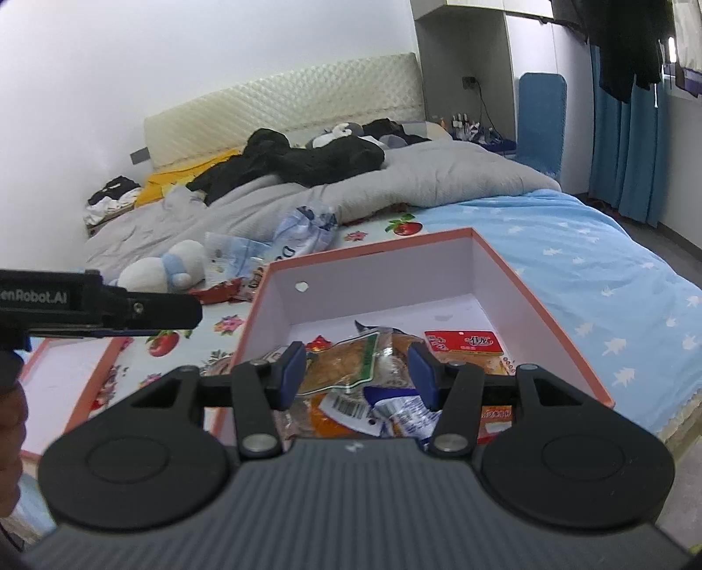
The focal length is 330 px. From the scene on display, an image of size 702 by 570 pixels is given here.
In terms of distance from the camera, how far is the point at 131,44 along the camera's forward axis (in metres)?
1.42

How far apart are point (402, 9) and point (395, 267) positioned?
2.05 meters

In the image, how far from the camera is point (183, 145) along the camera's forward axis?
176.8 cm

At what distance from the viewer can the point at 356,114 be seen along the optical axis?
1847mm

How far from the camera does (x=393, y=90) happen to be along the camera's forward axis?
1.81m

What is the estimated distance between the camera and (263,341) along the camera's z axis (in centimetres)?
37.6

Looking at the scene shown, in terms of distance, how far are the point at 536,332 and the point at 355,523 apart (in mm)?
311

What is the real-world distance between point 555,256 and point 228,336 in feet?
2.01

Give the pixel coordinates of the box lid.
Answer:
(66, 376)

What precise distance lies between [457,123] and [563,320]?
1893mm

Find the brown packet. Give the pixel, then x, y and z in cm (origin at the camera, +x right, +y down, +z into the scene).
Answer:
(346, 359), at (-1.1, 9.9, 35.8)

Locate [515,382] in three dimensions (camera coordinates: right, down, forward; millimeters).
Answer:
(46, 32, 82)

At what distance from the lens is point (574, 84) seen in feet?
4.85

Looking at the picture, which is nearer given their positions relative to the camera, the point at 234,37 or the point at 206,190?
the point at 206,190

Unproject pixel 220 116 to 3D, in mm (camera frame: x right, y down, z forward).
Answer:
(-838, -959, 1734)

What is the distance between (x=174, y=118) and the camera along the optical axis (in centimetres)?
169.1

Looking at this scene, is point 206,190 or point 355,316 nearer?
point 355,316

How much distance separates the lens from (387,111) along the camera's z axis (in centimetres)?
185.9

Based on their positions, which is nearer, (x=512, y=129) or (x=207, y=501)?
(x=207, y=501)
